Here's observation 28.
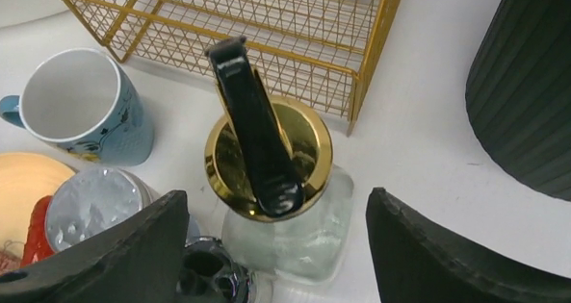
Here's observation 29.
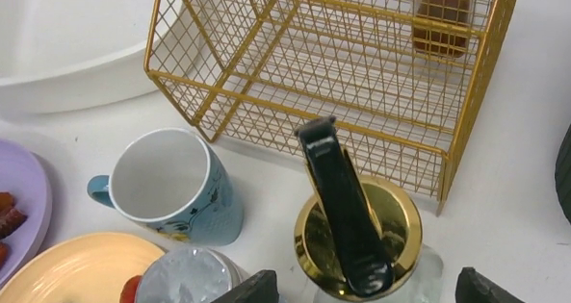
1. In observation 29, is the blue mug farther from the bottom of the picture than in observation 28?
no
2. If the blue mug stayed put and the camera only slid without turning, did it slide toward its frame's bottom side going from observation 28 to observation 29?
no
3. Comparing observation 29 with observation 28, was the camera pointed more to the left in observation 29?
yes
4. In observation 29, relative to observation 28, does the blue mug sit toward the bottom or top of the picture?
bottom
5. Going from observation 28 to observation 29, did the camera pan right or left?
left
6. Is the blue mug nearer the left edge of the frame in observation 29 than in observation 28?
no
